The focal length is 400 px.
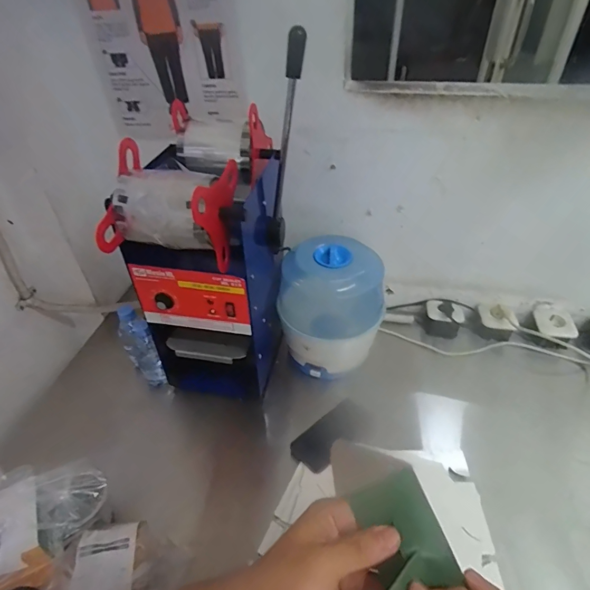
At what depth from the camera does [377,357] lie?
3.367ft

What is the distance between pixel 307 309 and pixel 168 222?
0.42 m

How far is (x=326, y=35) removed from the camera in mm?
647

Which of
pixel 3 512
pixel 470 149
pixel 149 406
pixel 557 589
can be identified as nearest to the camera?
pixel 3 512

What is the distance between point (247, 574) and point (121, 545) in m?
0.35

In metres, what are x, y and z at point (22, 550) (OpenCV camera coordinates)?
(-0.357, 0.334, 0.521)

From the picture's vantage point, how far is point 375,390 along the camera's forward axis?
1.03 m

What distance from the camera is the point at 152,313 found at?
0.69 metres

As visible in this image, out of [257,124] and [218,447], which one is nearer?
[257,124]

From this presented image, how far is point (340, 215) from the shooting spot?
897 millimetres

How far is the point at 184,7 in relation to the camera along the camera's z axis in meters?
0.69

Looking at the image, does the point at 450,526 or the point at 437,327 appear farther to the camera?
the point at 437,327

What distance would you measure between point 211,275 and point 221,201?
0.386ft

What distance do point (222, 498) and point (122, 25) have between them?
961 millimetres

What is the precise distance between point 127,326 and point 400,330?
64.1cm

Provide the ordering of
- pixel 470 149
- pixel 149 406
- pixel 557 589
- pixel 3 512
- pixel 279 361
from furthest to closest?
pixel 279 361, pixel 149 406, pixel 470 149, pixel 557 589, pixel 3 512

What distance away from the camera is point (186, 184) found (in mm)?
508

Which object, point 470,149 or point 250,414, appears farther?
point 250,414

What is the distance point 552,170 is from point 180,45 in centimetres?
74.1

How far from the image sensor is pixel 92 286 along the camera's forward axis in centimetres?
106.7

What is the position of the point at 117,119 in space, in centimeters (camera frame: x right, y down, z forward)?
(-36.4, -36.1, 81.6)

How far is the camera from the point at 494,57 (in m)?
2.08

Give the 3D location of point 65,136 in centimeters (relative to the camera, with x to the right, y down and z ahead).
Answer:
(-41.6, -28.8, 72.2)
